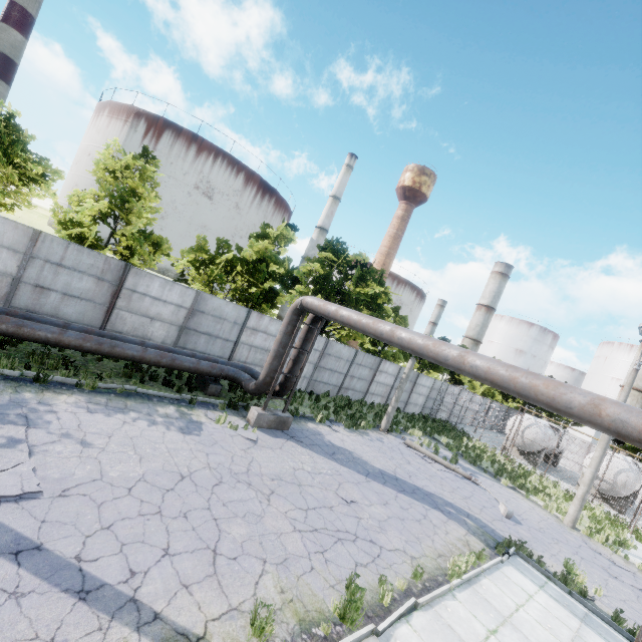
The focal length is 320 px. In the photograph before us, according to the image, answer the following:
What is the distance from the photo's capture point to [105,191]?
14227mm

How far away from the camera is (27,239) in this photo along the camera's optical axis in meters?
11.0

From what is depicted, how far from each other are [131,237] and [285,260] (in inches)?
463

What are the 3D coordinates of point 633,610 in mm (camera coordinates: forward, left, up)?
(10344, -10069, -9326)

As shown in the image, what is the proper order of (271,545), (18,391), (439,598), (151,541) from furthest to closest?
1. (18,391)
2. (439,598)
3. (271,545)
4. (151,541)

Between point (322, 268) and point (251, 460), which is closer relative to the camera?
point (251, 460)

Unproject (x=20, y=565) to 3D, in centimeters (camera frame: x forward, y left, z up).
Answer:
(441, 412, -335)

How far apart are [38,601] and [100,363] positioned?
9302 millimetres

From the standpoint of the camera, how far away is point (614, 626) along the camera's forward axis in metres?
8.84

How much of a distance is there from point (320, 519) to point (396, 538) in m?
2.34

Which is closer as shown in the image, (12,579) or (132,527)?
(12,579)

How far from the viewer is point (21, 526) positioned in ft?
16.2

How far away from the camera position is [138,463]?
24.3 feet

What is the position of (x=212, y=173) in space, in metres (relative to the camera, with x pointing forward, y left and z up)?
(71.12, 24.12, 32.78)

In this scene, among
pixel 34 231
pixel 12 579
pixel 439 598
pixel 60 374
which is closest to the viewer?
pixel 12 579

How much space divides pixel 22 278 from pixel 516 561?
1906 centimetres

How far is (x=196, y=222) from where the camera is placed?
71.5 m

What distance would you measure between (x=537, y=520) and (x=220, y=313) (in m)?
17.9

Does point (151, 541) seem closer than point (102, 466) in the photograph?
Yes

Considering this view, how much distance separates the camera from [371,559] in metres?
7.52

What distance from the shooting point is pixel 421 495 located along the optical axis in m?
12.3

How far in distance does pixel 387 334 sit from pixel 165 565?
6734 mm

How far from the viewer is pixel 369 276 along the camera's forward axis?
69.5ft
